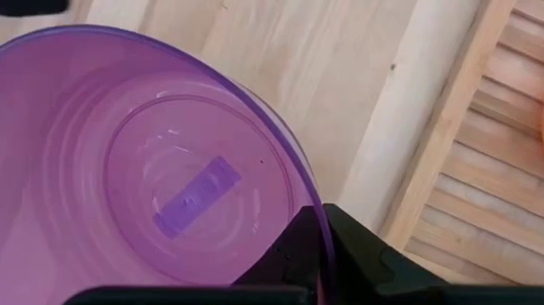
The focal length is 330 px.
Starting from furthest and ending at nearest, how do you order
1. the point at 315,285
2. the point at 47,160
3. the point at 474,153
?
the point at 474,153 > the point at 47,160 > the point at 315,285

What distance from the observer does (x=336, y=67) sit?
247 mm

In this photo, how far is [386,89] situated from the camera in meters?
0.244

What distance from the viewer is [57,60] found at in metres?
0.098

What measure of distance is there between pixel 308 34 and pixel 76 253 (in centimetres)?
20.4

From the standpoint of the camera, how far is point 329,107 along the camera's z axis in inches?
9.75

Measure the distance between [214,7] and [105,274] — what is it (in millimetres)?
202

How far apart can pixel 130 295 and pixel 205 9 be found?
0.255 meters

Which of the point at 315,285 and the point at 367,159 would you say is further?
the point at 367,159

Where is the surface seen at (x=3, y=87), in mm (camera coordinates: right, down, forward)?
(-77, -19, 97)

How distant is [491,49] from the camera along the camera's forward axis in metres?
0.223

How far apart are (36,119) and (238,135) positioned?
0.067 meters

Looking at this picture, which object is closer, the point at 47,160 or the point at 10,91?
the point at 10,91

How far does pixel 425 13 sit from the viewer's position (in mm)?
242

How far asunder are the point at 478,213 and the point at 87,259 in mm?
250

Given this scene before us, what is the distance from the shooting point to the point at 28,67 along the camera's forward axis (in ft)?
0.314

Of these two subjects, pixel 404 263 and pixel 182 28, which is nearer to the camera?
pixel 404 263

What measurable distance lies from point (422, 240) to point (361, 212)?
0.050 meters

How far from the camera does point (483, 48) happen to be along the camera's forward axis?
0.731ft

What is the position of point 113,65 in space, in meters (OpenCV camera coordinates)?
(-0.051, -0.028, 0.107)

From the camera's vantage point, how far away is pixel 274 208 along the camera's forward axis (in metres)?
0.130

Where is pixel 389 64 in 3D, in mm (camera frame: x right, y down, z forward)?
(88, -66, 244)

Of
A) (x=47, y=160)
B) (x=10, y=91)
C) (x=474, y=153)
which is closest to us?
(x=10, y=91)
